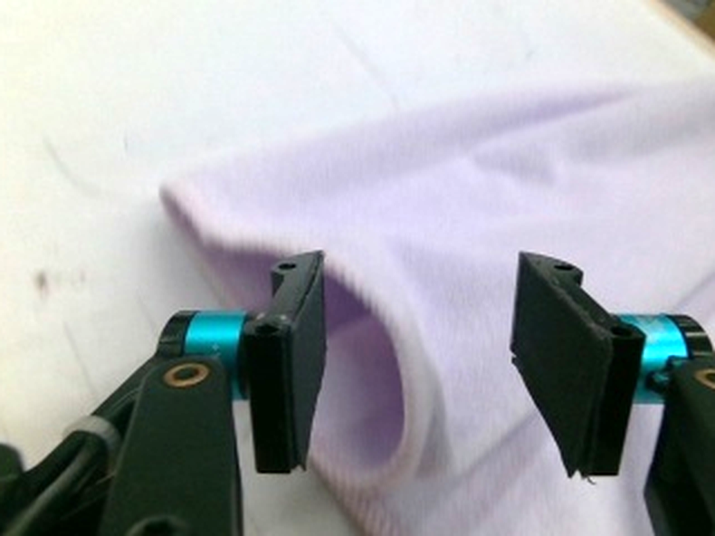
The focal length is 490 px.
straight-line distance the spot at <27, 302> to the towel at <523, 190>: 18 cm
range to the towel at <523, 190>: 20 cm
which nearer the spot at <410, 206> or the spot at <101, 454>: the spot at <101, 454>
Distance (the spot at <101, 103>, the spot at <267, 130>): 6 cm
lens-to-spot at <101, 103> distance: 18 cm
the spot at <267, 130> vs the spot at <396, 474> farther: the spot at <267, 130>
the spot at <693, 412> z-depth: 6 cm
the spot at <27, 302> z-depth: 13 cm
